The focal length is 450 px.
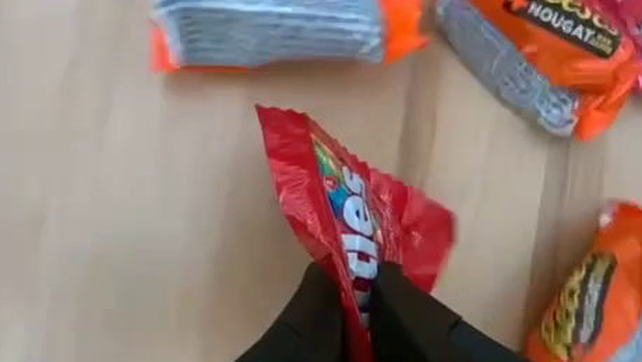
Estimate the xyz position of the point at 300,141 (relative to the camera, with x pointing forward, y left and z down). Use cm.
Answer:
(10.1, 0.5, -0.9)

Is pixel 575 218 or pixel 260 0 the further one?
pixel 575 218

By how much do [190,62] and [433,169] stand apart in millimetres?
74

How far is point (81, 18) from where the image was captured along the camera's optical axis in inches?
4.86

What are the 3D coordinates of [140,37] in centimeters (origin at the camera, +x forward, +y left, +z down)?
(12.5, 4.9, -3.9)

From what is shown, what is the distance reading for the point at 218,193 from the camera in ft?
0.413

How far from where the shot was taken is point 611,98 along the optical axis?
0.129 meters

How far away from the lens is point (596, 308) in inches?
4.75

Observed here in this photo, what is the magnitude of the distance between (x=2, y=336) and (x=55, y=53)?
7.6 centimetres

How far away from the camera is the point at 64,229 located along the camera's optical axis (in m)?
0.120

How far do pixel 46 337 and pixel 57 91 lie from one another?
66mm

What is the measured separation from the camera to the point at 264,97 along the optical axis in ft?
0.424

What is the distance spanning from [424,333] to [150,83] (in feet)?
0.322

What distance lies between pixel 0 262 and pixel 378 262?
99 millimetres

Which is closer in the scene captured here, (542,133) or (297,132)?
(297,132)

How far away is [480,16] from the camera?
4.93 inches

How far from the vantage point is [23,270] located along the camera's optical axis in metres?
0.118

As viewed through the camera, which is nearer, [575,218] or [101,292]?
[101,292]

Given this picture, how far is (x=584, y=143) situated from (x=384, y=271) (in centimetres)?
8.8

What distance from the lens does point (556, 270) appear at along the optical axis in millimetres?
139

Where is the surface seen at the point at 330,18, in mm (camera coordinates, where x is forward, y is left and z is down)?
(113, -2, -40)
